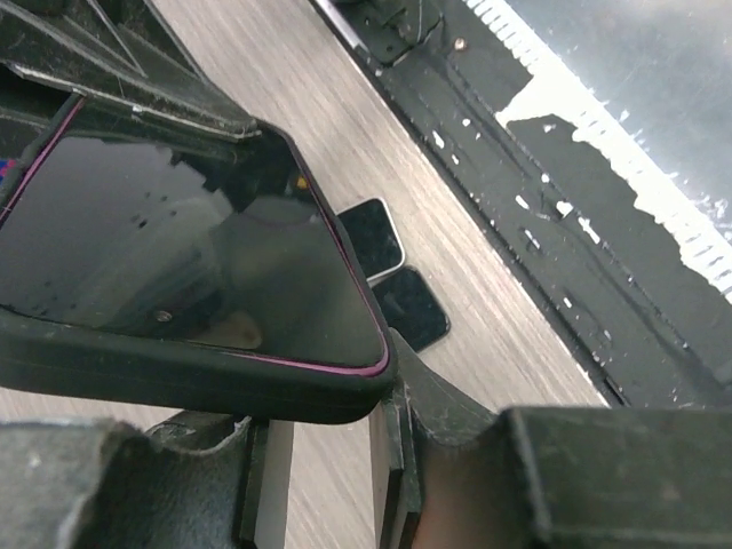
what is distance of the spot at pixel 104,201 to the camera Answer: 4.0 in
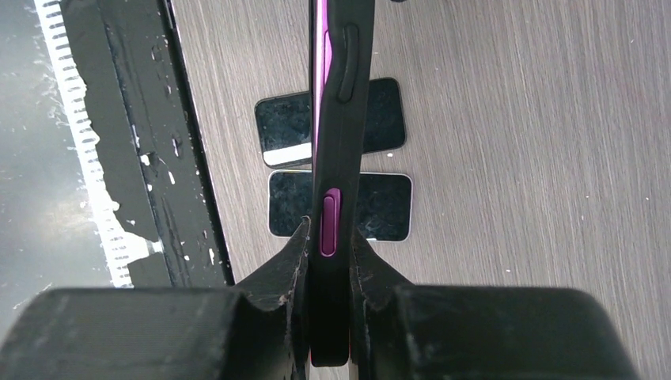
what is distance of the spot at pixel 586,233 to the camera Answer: 13.7 in
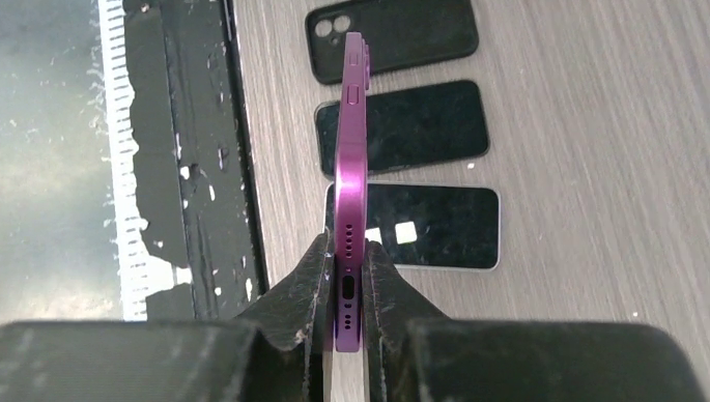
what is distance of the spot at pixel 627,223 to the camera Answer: 14.2 in
